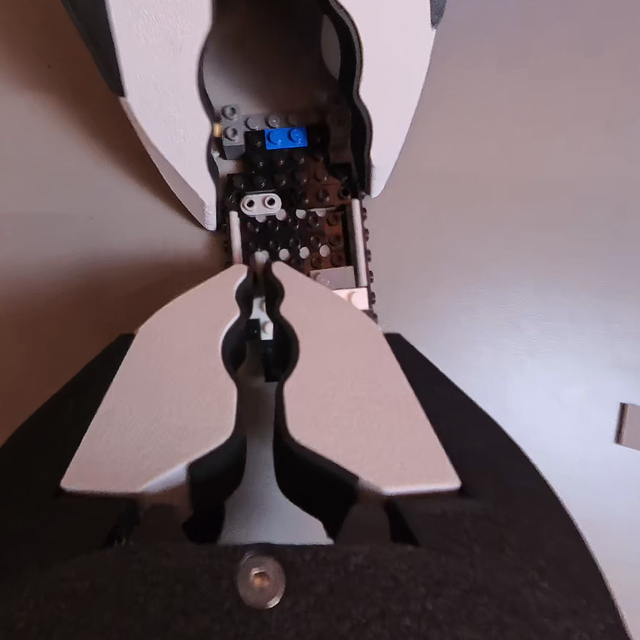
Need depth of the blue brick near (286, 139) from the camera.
15.2 cm
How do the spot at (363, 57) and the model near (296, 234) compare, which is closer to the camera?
the spot at (363, 57)
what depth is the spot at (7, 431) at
14.5 cm
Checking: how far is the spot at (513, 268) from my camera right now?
17.3 cm
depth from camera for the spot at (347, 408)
8.0 cm
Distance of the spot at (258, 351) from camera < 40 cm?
yes
